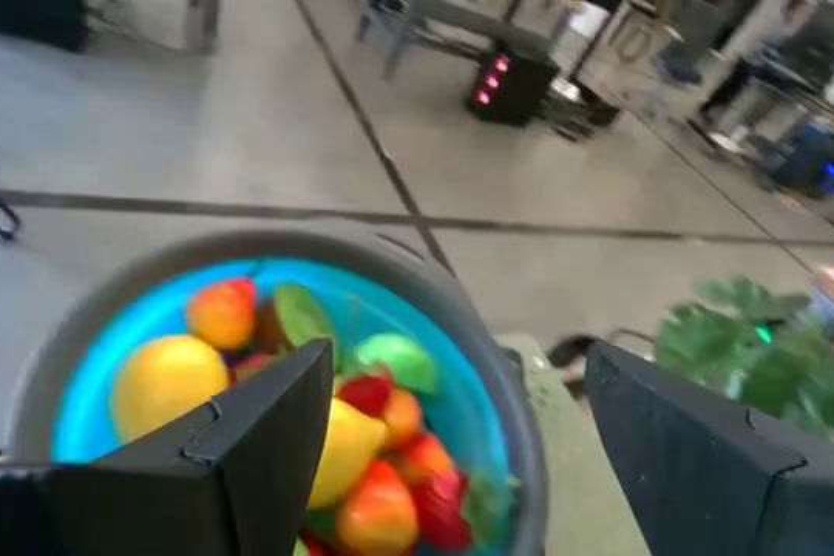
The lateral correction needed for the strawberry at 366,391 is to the left.
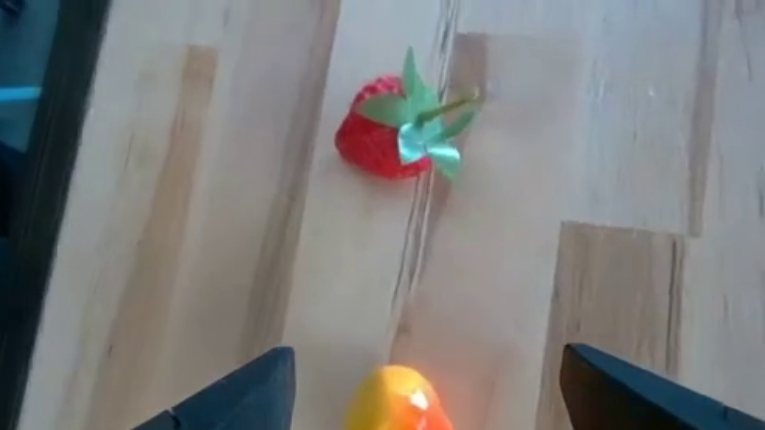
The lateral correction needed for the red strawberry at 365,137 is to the left.
